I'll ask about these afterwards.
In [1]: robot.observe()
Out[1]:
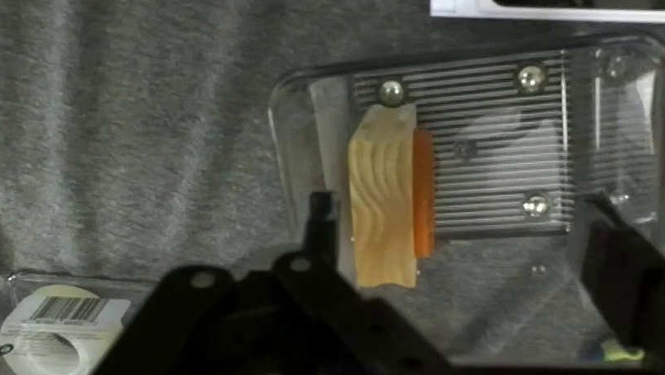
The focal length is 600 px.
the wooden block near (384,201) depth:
7.5 inches.
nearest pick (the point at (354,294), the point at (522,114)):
The point at (354,294).
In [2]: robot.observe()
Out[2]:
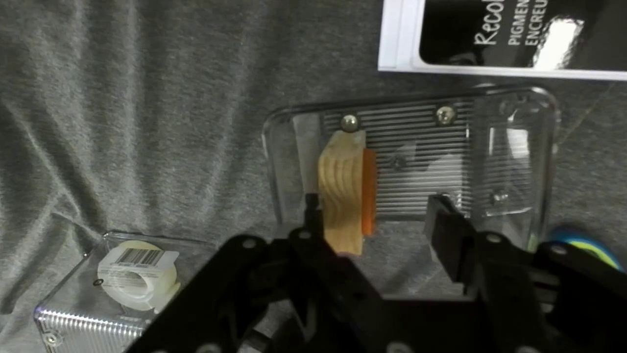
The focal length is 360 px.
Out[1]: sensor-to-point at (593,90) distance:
8.7 inches.
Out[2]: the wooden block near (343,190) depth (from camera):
6.5 inches.
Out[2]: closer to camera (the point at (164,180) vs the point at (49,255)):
The point at (164,180).
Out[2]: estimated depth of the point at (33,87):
9.4 inches.
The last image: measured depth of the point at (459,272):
5.4 inches.
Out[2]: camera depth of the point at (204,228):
10.2 inches.
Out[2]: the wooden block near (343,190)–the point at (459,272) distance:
2.3 inches.
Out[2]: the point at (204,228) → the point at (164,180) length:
1.7 inches.
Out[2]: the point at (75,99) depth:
9.3 inches.
